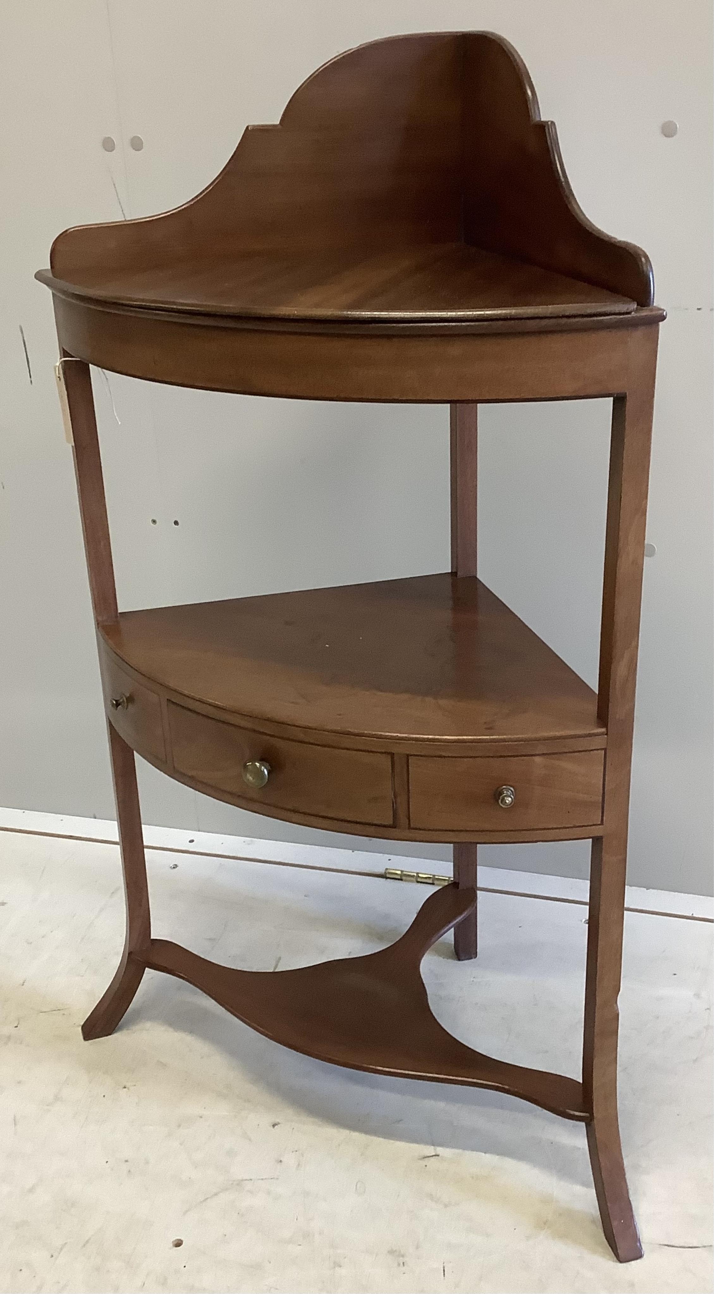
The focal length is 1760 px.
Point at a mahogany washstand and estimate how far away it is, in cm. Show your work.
Position in the image: (391, 667)
Endpoints: (355, 51), (617, 1255)
Size in the image = √((617 - 355)² + (1255 - 51)²) = 1232 px
True size ≈ 122.7 cm
Distance = focal length × true size / size in the image = 1760 × 122.7 / 1232 = 175.3 cm
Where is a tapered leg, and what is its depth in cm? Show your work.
Position in the image: (119, 748)
Endpoints: (78, 360), (114, 1028)
Size in the image = √((114 - 78)² + (1028 - 360)²) = 669 px
True size ≈ 75.5 cm
Distance = focal length × true size / size in the image = 1760 × 75.5 / 669 = 198.6 cm
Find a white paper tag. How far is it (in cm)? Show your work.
Position in the image: (64, 402)
Endpoints: (60, 360), (70, 444)
Size in the image = √((70 - 60)² + (444 - 360)²) = 85 px
True size ≈ 8.9 cm
Distance = focal length × true size / size in the image = 1760 × 8.9 / 85 = 184.3 cm
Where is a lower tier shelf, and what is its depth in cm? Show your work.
Position in the image: (364, 710)
Endpoints: (104, 668), (604, 746)
Size in the image = √((604 - 104)² + (746 - 668)²) = 506 px
True size ≈ 50.2 cm
Distance = focal length × true size / size in the image = 1760 × 50.2 / 506 = 174.6 cm
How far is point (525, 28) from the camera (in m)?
1.94
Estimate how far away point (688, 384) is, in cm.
202.0
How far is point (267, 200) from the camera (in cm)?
182.1
